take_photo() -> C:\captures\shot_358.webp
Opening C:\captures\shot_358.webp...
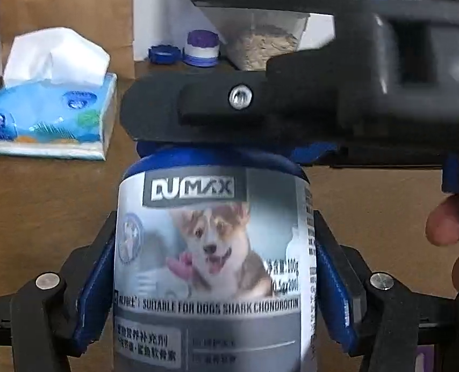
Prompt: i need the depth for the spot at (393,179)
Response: 370 millimetres.

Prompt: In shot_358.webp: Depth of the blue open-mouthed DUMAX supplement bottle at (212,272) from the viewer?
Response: 74 millimetres.

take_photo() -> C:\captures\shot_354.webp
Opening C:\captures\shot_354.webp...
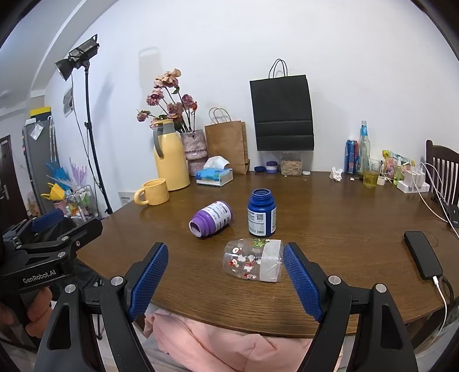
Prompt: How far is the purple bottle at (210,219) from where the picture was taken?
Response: 400 millimetres.

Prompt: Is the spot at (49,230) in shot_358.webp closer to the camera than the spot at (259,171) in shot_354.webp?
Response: Yep.

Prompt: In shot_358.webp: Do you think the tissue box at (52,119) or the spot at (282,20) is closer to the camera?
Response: The tissue box at (52,119).

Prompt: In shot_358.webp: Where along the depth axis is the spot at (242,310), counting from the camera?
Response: 72 millimetres.

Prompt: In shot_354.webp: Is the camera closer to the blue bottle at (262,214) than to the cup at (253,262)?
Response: Nope.

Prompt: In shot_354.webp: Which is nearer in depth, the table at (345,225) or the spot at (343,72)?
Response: The table at (345,225).

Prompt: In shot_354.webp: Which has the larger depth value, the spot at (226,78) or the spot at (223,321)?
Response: The spot at (226,78).

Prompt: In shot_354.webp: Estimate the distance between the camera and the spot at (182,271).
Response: 311 millimetres.

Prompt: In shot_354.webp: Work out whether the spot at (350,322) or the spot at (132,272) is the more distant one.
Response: The spot at (350,322).

